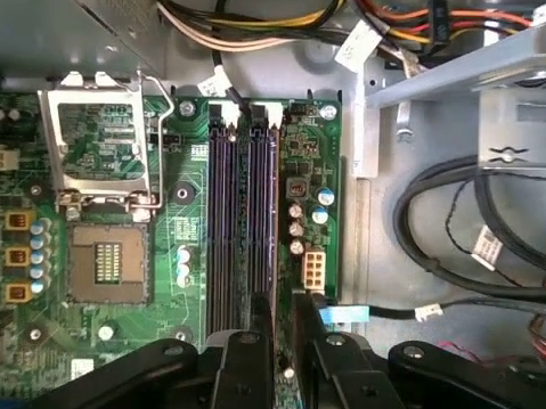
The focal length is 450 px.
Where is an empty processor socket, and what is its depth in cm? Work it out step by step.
Pixel: (108, 260)
Edge pixels: (70, 263), (147, 263)
Size in pixels = 147 - 70 = 77 px
Actual size ≈ 3.9 cm
Depth = focal length · actual size / size in pixels = 450 · 3.9 / 77 = 22.8 cm
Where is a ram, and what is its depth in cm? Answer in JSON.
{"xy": [258, 220], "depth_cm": 22.6}
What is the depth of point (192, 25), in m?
0.217
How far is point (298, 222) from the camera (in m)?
0.224
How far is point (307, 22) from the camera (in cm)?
22.8
